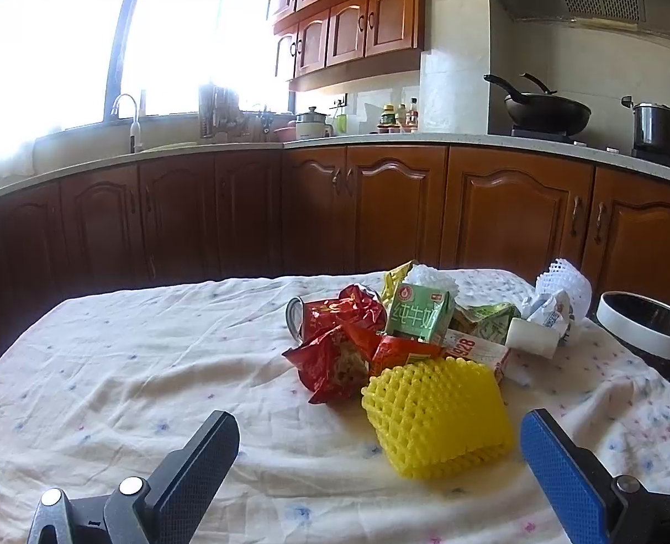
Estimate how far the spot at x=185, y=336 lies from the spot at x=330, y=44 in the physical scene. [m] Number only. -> 1.70
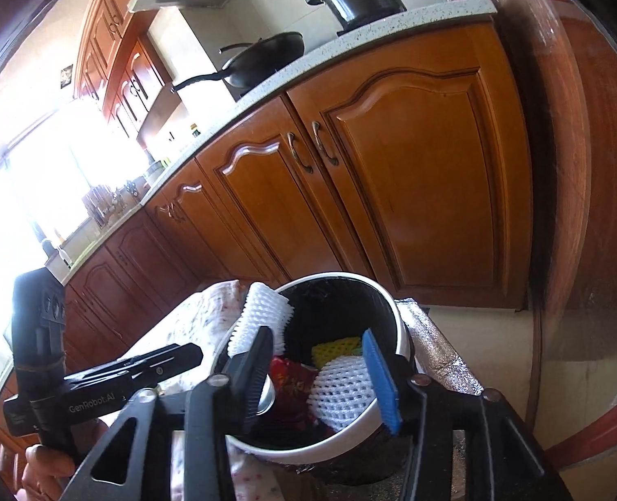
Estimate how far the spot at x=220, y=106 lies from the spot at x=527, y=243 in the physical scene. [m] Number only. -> 1.12
